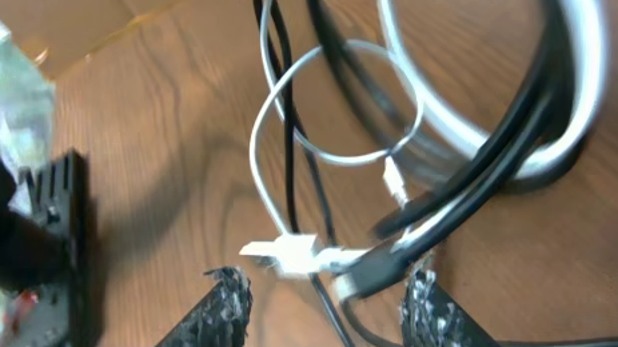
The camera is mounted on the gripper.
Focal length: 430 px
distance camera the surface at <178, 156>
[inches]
about 19.7in
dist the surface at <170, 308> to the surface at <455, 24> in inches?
about 15.4in
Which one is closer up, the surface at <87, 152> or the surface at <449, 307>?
the surface at <449, 307>
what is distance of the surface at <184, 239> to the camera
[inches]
about 16.2in
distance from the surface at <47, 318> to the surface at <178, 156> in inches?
about 8.0in
